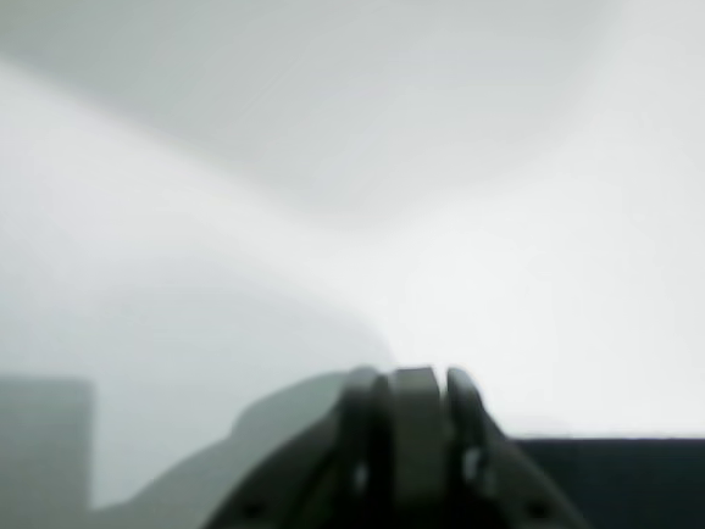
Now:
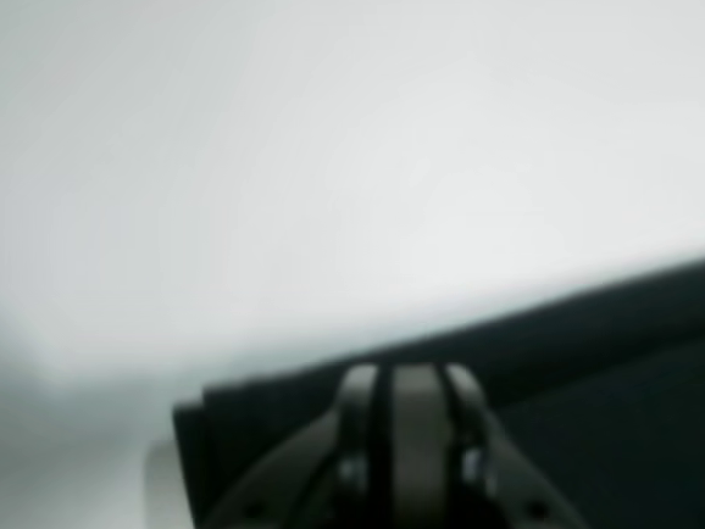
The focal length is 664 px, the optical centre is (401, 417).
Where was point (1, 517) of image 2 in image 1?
out of view
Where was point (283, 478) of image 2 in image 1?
on the gripper
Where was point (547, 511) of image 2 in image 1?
on the gripper
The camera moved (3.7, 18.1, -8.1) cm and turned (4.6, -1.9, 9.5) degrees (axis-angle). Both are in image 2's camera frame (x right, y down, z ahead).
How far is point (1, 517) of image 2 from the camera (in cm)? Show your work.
Same point in image 1: out of view, so can't triangulate
Depth ≈ 19.0 cm
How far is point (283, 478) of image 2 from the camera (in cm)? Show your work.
Same point in image 1: it moves with the camera, so can't triangulate
Depth ≈ 9.4 cm
